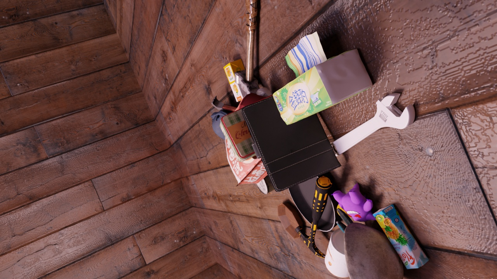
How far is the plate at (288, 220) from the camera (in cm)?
117.1
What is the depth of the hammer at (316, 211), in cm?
91.2
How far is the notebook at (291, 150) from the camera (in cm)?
80.5
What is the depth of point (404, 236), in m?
0.692
